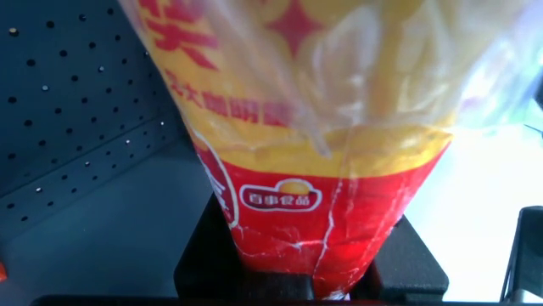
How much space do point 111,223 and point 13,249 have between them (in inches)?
3.36

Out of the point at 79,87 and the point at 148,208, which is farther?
the point at 148,208

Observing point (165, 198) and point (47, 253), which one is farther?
point (165, 198)

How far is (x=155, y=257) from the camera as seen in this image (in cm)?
29.1

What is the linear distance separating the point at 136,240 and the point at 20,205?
11.1cm

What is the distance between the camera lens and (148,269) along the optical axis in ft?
0.922

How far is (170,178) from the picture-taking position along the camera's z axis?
0.365 metres

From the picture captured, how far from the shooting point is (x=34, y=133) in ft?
0.826

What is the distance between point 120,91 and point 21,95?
85mm

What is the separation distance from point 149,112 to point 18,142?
13.0 centimetres

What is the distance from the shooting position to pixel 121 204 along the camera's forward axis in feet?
1.073

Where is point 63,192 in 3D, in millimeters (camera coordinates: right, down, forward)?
(-226, 39, 300)

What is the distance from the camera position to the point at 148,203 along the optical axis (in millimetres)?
334

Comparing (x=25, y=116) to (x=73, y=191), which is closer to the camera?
(x=25, y=116)

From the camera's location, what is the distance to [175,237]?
12.16 inches

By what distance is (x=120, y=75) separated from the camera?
0.948 feet

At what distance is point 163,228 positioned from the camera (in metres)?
0.316

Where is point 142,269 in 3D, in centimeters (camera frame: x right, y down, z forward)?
(-13.1, 11.3, 28.1)

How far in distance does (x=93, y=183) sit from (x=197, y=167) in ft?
0.402

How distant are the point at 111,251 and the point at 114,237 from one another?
0.015m

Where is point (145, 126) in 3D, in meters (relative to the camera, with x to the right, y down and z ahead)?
(-0.158, -0.038, 0.350)
